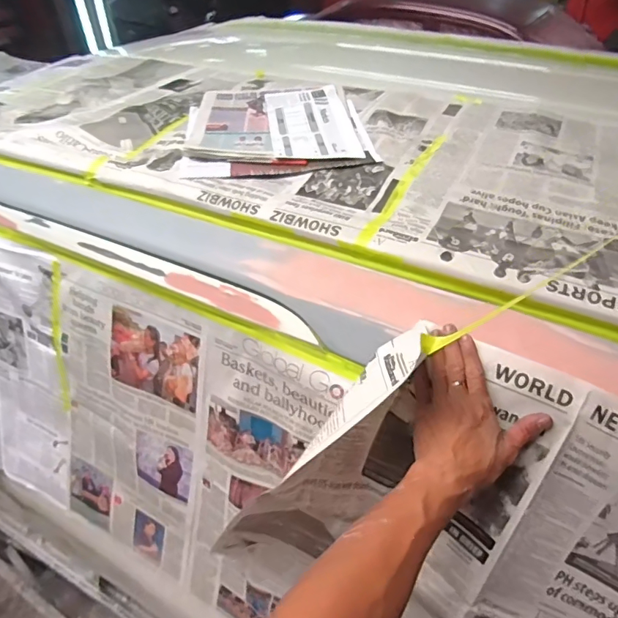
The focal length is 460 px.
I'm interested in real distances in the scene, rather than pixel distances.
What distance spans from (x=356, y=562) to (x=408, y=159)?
60.7 centimetres

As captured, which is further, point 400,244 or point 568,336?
point 400,244

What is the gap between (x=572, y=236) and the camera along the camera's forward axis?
585 mm

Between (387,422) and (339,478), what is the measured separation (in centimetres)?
8.8

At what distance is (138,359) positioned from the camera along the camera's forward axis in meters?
0.764

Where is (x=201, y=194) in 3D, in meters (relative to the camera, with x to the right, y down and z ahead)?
(-0.159, -0.171, 0.694)

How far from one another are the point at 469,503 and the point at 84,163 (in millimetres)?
773

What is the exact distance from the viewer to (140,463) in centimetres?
83.3

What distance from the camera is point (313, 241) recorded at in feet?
2.037

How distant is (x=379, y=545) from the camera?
14.64 inches

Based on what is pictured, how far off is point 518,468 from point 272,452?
1.114ft

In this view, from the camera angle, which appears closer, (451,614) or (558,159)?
(451,614)

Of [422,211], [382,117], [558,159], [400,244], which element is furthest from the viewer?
[382,117]

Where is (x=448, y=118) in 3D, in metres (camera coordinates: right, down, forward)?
(0.269, -0.367, 0.884)

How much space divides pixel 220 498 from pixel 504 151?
745 mm

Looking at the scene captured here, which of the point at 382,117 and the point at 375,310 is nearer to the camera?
the point at 375,310

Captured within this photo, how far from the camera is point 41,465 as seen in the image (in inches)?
40.41

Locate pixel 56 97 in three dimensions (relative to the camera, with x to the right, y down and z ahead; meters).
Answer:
(-0.588, -0.492, 1.094)

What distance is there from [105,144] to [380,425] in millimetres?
718

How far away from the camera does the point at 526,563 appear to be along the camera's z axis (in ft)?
1.700

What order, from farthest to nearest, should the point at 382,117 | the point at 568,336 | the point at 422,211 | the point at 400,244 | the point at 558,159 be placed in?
the point at 382,117 → the point at 558,159 → the point at 422,211 → the point at 400,244 → the point at 568,336

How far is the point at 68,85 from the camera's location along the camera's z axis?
1.153m

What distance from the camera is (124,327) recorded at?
0.757 m
